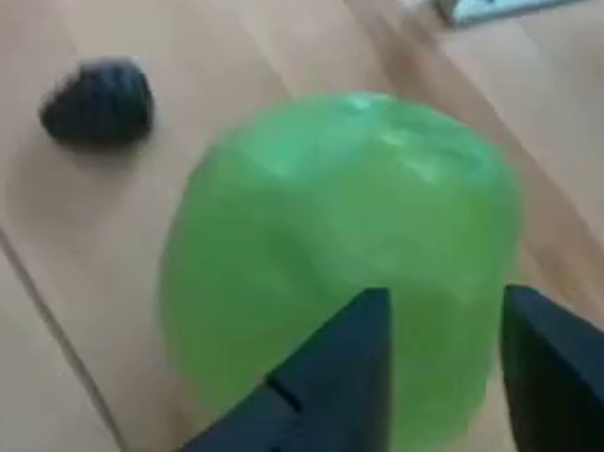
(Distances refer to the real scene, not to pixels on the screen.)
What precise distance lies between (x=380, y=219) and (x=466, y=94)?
0.402ft

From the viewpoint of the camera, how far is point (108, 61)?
19.3 centimetres

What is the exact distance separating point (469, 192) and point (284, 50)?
11.0 centimetres

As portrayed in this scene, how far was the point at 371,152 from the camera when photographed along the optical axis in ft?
0.410

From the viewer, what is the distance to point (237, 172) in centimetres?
12.9

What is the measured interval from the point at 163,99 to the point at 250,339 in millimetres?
103

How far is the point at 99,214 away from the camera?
192 millimetres

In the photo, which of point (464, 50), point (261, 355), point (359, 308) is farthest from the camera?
point (464, 50)

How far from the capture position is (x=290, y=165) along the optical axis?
12.6 centimetres

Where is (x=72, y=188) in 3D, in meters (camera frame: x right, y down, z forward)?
(-0.058, -0.010, 0.193)

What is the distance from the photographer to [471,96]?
0.228 meters

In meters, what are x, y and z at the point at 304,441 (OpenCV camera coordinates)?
(0.000, 0.019, 0.064)

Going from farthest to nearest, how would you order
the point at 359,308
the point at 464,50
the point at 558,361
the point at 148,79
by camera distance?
the point at 464,50 → the point at 148,79 → the point at 359,308 → the point at 558,361

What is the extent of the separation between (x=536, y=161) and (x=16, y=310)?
0.153m

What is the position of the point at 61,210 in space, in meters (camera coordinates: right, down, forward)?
(-0.060, -0.004, 0.191)

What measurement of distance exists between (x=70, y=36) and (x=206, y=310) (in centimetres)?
11.3

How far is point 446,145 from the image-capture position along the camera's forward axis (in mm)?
131

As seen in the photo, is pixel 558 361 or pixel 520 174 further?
pixel 520 174

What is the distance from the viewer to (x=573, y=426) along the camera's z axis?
73mm

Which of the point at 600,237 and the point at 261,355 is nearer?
the point at 261,355

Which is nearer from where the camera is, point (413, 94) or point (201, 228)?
point (201, 228)

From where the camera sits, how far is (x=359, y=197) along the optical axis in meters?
0.121

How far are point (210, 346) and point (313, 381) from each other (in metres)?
0.057
